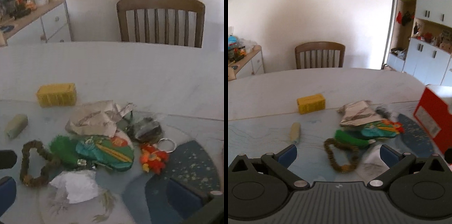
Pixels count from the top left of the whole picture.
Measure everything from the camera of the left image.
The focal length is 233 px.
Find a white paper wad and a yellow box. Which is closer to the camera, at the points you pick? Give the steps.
White paper wad: pixel (77, 185), depth ≈ 27.9 cm
Yellow box: pixel (57, 94), depth ≈ 43.2 cm
Comparison: 27.9 < 43.2
Closer: white paper wad
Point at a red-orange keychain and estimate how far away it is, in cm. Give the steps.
Position in the image: (154, 157)
Edge pixels: (140, 156), (166, 160)
Apparent size = √((166 - 140)² + (160 - 156)²) = 26 px
True size ≈ 3.7 cm
Distance from the camera = focal length · true size / apparent size = 233 · 3.7 / 26 = 33.2 cm
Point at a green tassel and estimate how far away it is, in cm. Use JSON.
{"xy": [63, 151], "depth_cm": 34.2}
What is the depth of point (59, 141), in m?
0.36
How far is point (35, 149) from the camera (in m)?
0.37
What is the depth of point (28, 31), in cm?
93.2
